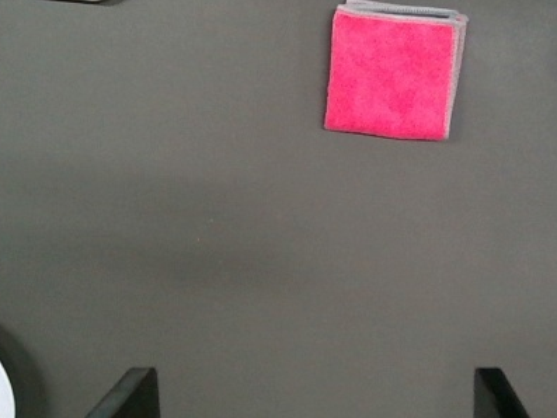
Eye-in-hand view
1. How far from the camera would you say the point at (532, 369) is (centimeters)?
About 56.3 centimeters from the camera.
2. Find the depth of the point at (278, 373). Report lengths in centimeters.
Approximately 61.0 centimeters.
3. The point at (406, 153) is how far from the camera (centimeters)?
52.9 centimeters.
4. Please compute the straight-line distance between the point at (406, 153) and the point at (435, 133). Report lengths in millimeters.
Around 36 millimeters.
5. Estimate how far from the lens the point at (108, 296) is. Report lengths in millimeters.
It's about 619 millimeters away.
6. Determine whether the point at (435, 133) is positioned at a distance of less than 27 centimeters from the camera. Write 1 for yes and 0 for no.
0
